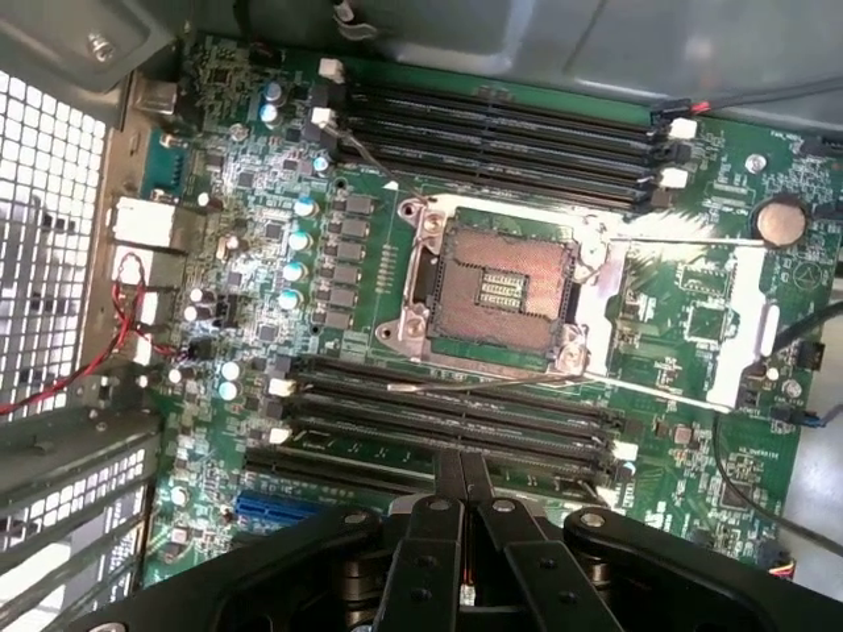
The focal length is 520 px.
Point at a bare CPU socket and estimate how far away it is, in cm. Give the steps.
Position in the image: (501, 298)
Endpoints: (408, 270), (606, 303)
Span in the image = √((606 − 408)² + (303 − 270)²) = 201 px
Actual span ≈ 8.6 cm
Depth = focal length × actual span / span in the image = 520 × 8.6 / 201 = 22.2 cm
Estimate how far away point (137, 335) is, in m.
0.224
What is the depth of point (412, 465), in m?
0.232
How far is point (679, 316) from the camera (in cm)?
22.8
